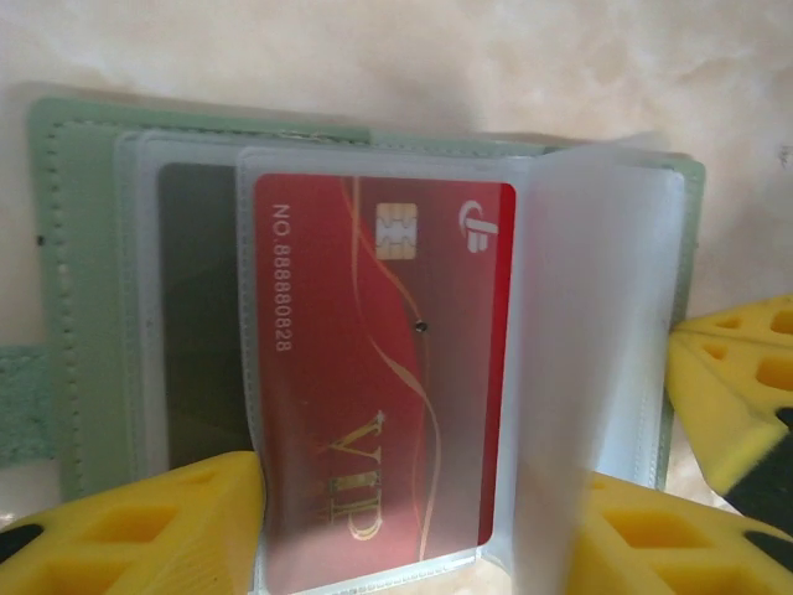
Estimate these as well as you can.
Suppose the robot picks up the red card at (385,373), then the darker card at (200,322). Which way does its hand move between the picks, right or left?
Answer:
left
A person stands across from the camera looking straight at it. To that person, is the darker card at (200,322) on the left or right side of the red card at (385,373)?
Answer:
right
